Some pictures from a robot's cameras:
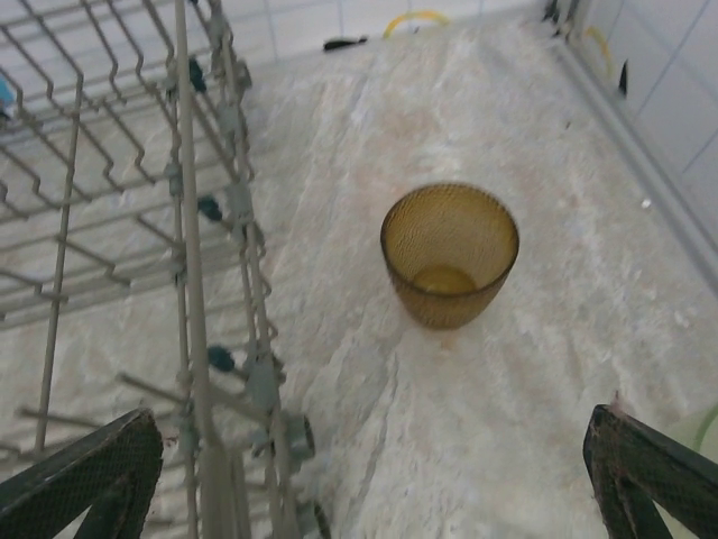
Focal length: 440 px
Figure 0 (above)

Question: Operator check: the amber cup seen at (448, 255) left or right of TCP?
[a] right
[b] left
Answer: a

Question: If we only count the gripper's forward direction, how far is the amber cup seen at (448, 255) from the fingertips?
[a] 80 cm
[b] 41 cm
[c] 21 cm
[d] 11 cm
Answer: c

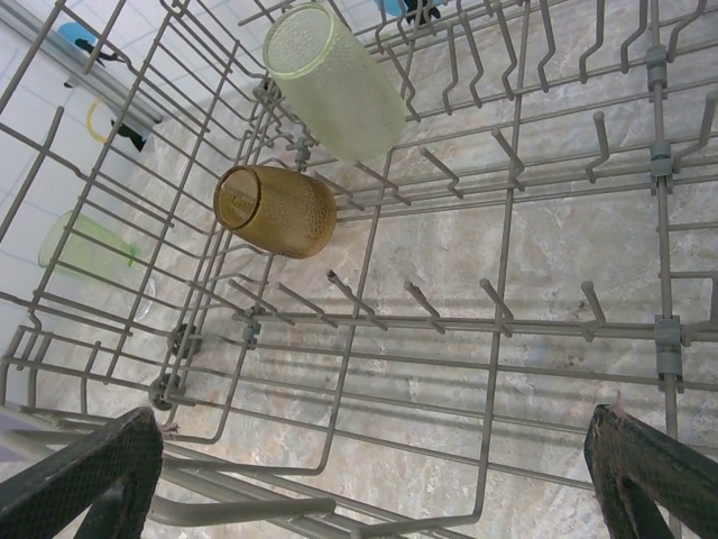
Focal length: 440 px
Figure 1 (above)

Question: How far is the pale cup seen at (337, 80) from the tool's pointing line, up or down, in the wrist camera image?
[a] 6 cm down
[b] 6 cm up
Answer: b

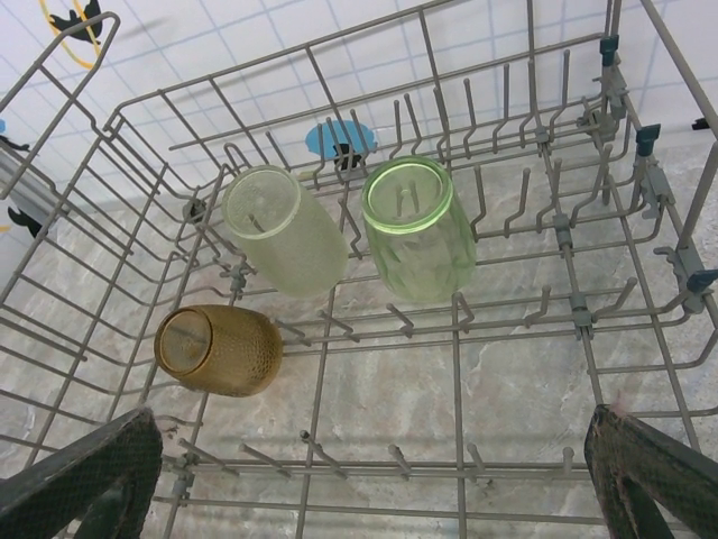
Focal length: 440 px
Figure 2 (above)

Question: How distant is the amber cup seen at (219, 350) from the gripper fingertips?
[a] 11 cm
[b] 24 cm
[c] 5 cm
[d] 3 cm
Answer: b

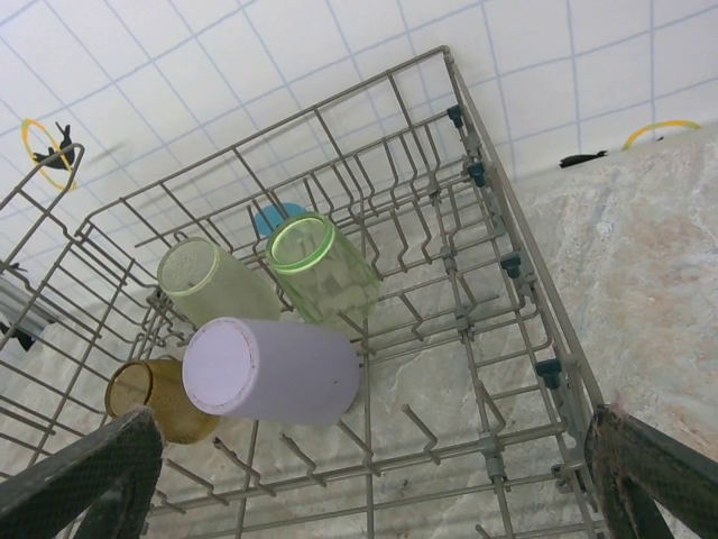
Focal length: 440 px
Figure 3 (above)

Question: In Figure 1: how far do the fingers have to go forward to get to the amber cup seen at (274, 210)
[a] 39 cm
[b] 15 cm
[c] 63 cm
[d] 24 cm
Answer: d

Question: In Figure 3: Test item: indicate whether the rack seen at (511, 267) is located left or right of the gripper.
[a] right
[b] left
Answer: a

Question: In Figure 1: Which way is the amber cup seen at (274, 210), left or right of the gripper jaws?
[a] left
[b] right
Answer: a

